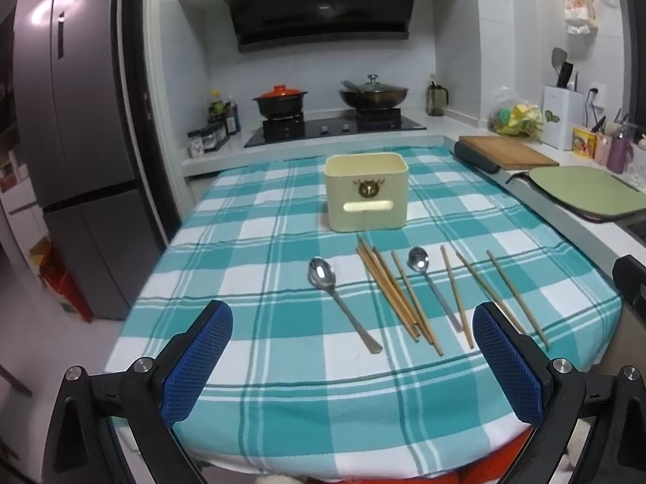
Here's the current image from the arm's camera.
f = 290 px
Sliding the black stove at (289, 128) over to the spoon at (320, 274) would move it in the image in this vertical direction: down.
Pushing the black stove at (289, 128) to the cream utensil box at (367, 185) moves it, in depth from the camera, closer
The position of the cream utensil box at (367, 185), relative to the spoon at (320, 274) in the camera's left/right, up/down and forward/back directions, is 7.8 cm to the right, 14.9 cm up and 8.6 cm forward.
